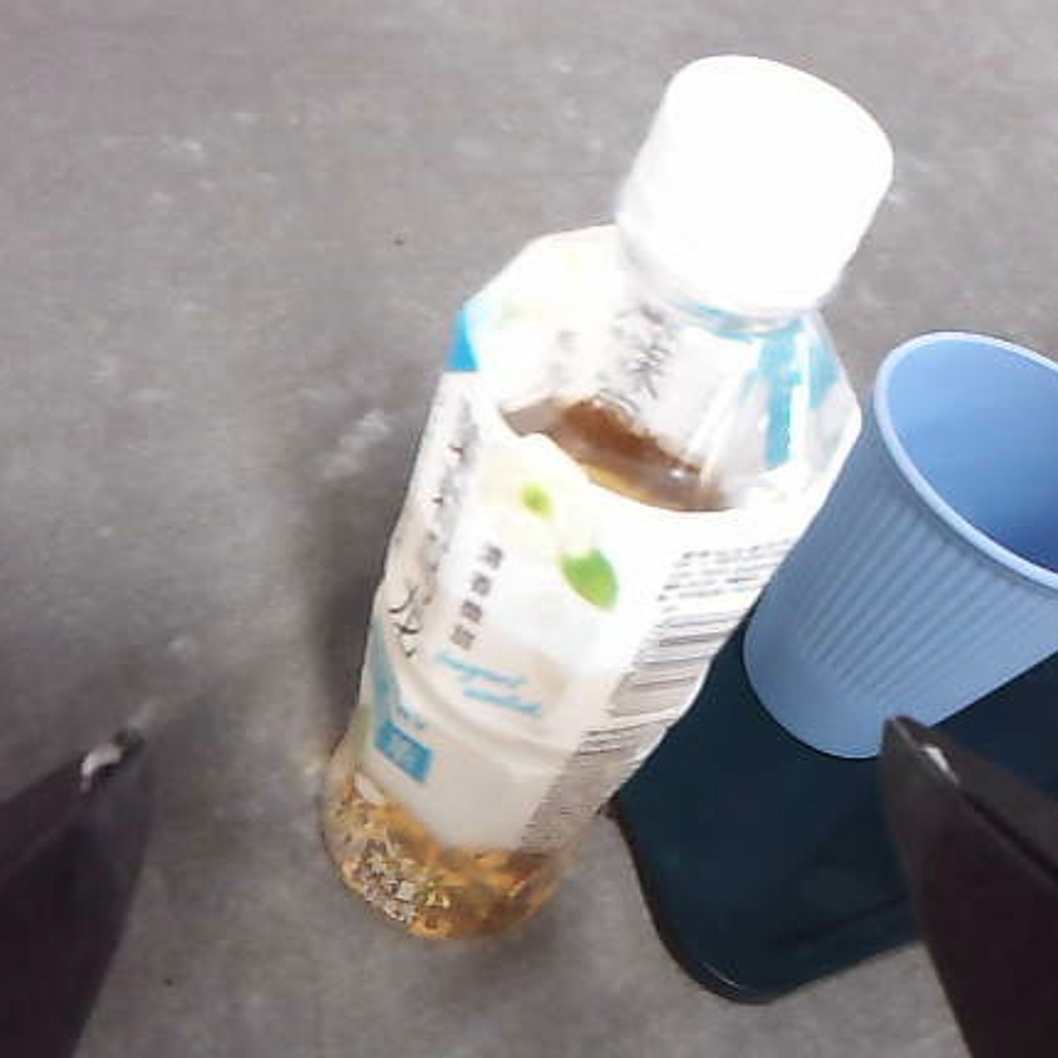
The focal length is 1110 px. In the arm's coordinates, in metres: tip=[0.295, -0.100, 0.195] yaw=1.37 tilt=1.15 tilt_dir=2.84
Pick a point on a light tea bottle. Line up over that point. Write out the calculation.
Light tea bottle: at (576, 613)
Where the gripper would land: below the image
Offset right in the image ≈ 0.012 m
Offset up in the image ≈ 0.040 m
Image right, in the arm's axes = (cos(yaw), sin(yaw)) = (cos(1.37), sin(1.37)) = (0.199, 0.980)
Image up, in the arm's axes = (-sin(yaw), cos(yaw)) = (-0.980, 0.199)
Move = offset right × image right + offset up × image up = 0.012 × (0.199, 0.980) + 0.040 × (-0.980, 0.199) = (-0.037, 0.020) m
Target = tip + move = (0.295, -0.100) + (-0.037, 0.020) = (0.258, -0.080) m
Length of the move = √((-0.037)² + 0.020²) = 0.042 m
Lined up to begin with (within 0.02 m)? 0.042 ≥ 0.02, so no
